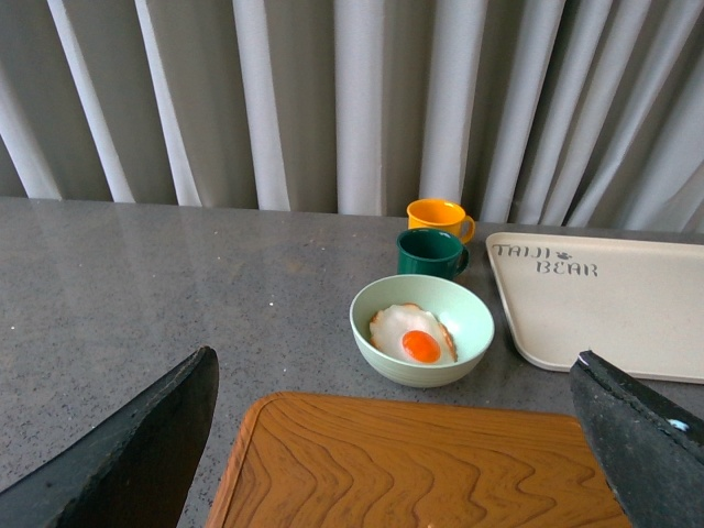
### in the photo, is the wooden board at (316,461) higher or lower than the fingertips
lower

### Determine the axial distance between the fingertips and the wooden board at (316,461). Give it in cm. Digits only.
12.8

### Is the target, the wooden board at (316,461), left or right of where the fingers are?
left

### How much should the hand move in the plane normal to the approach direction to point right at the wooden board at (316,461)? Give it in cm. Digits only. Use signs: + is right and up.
(-3.4, -20.9)

